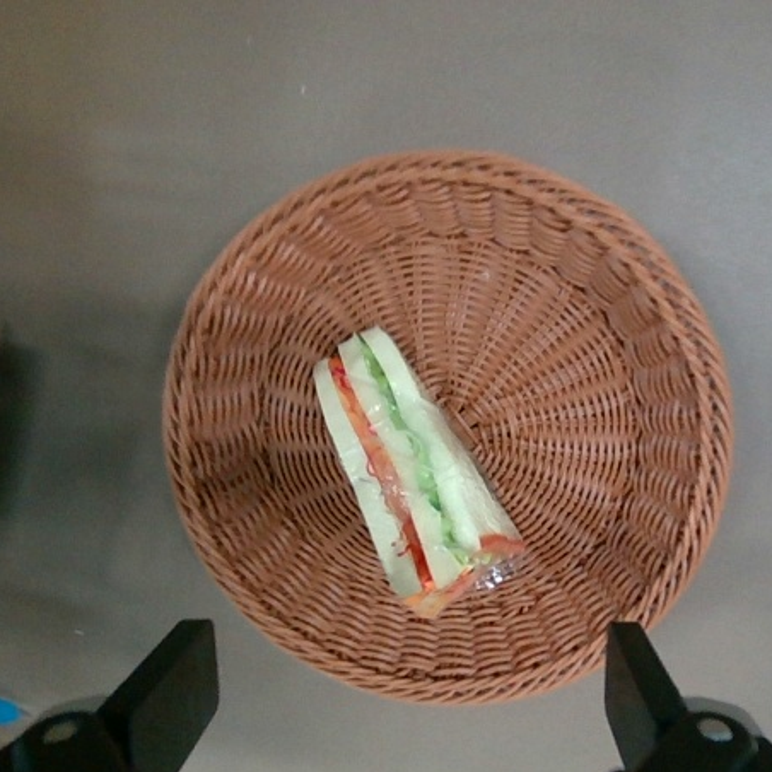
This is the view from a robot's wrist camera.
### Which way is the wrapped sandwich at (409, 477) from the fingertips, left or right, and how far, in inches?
0.5 to the left

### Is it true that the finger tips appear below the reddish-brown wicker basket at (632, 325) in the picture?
yes

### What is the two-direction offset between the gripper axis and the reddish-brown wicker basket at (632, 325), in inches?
3.9 to the right; 2.7 up

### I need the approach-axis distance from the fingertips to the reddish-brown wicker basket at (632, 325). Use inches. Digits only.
7.5

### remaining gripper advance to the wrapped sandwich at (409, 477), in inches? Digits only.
5.5

